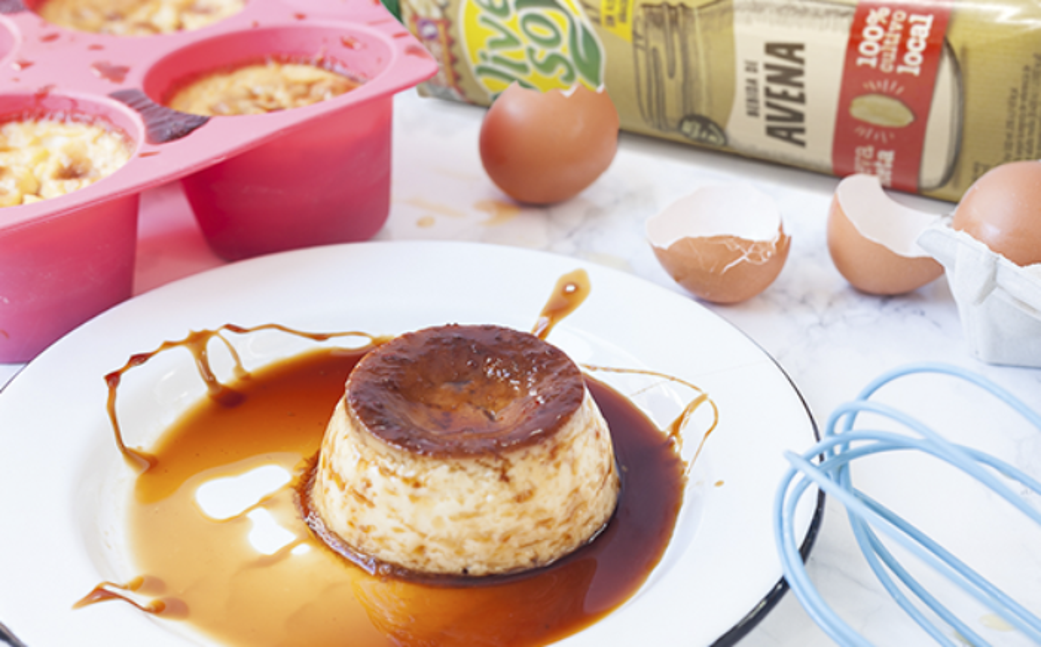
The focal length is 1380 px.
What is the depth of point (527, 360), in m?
0.345
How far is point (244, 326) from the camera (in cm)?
38.8
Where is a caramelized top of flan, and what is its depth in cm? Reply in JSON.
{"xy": [463, 390], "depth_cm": 34.3}
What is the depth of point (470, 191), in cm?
48.1
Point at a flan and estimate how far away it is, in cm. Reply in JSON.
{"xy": [463, 457], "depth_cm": 31.9}
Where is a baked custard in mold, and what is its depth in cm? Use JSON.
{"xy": [260, 88], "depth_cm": 43.7}
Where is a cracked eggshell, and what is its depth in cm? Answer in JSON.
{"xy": [720, 241], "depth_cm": 39.0}
